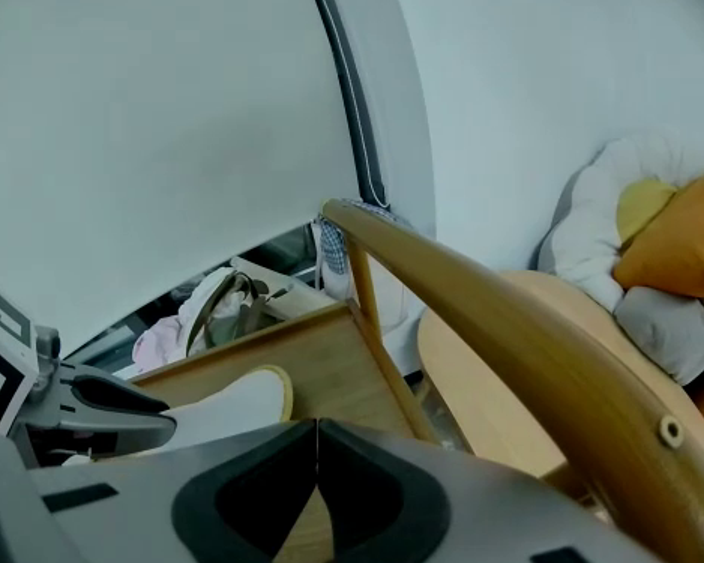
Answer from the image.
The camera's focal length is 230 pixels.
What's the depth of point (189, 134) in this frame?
Estimated at 16.7 inches.
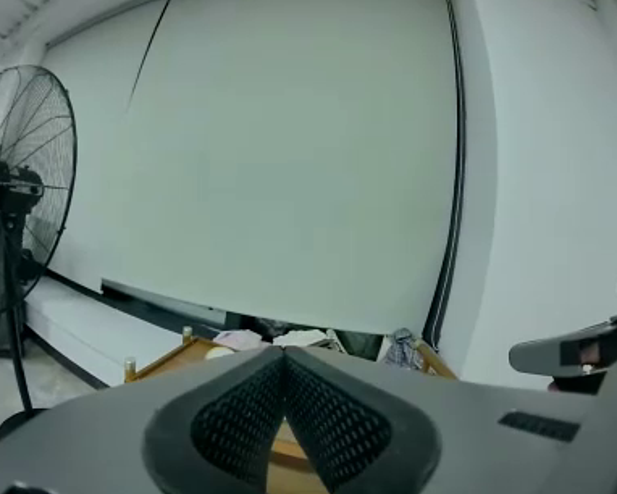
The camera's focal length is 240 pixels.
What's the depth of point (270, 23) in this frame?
Estimated at 38.0 inches.
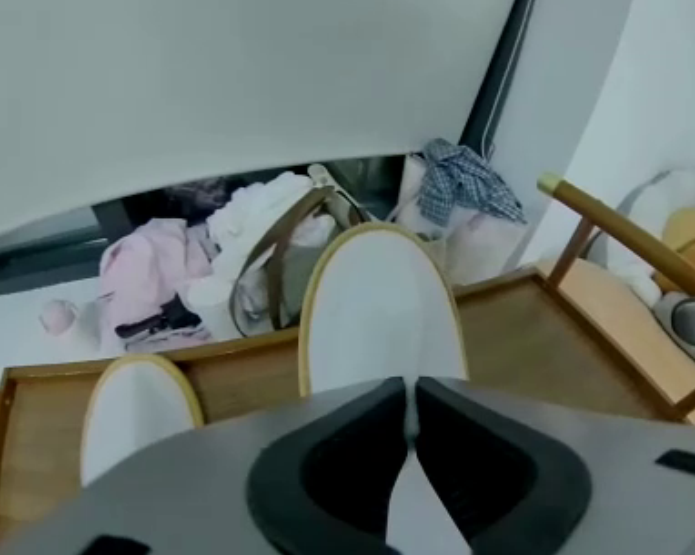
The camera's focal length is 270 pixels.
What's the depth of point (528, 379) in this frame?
Estimated at 8.9 inches.
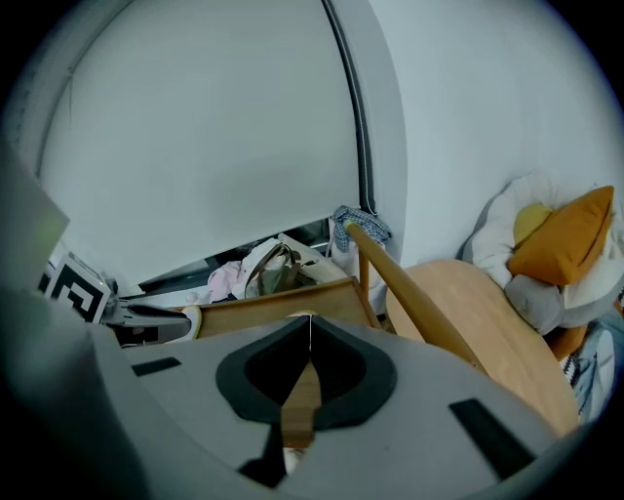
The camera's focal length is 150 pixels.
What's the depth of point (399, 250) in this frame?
Estimated at 21.1 inches.
